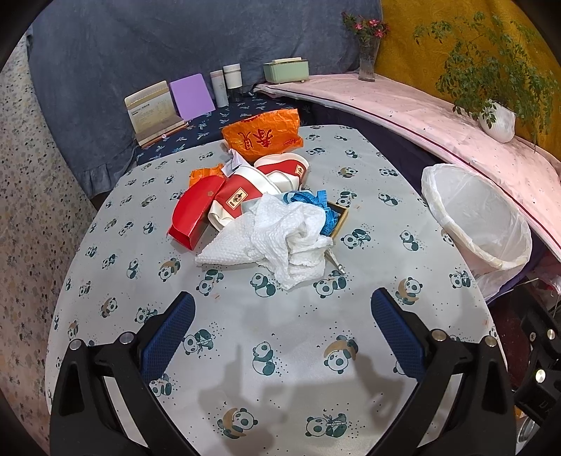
Of the spot at (461, 162) and the spot at (229, 114), the camera is closer to the spot at (461, 162).
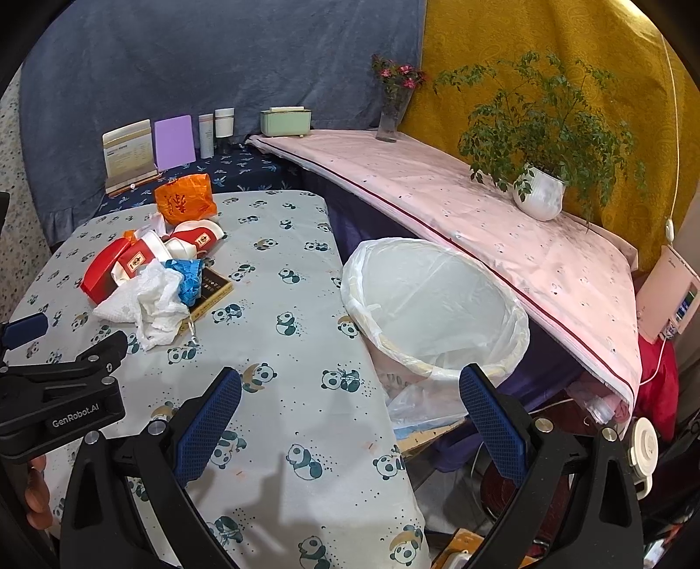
Of the spot at (210, 116) and the spot at (271, 428), the camera is closer to the spot at (271, 428).
